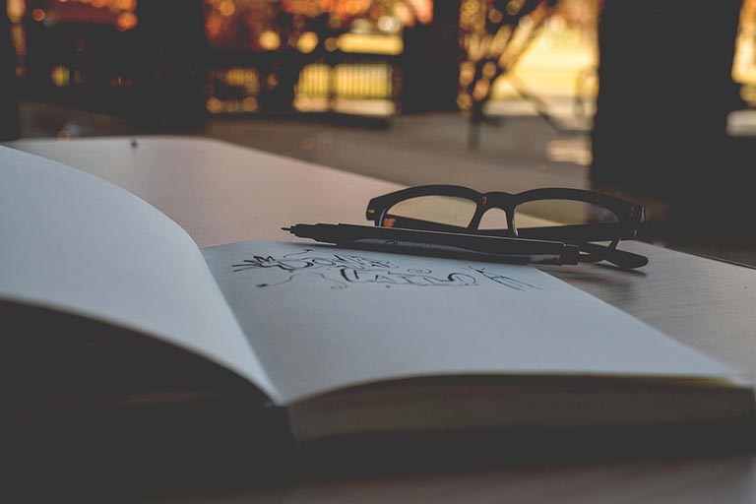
Question: The spot at pixel (290, 381) — depth, in inches? Number only.
Answer: 16.4

Question: The black pen — depth, in inches? Number only.
Answer: 22.9

Question: The spot at pixel (437, 433) — depth, in inches? Number only.
Answer: 16.6

